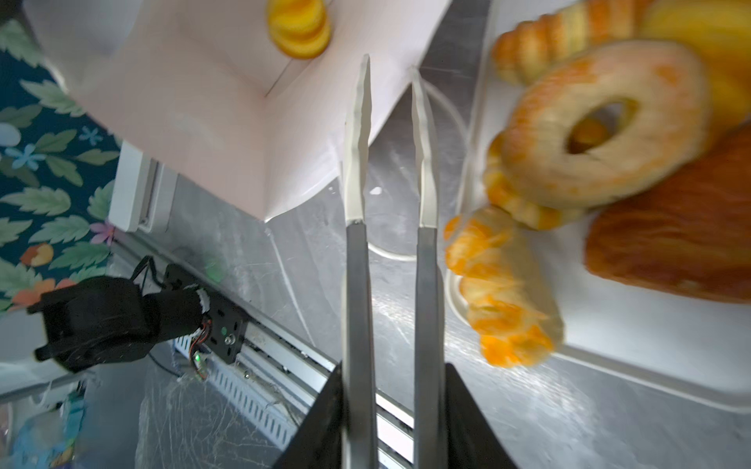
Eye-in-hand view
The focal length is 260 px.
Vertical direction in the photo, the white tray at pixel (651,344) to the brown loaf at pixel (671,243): up.
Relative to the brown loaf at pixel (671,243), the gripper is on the left.
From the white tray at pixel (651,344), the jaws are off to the left as seen in the photo.
